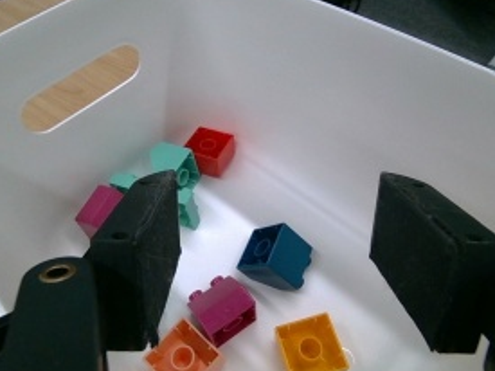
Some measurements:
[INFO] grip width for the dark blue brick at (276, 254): 4.2 cm
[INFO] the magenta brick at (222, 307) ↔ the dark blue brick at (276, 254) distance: 4.5 cm
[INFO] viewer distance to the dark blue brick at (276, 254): 23.8 cm
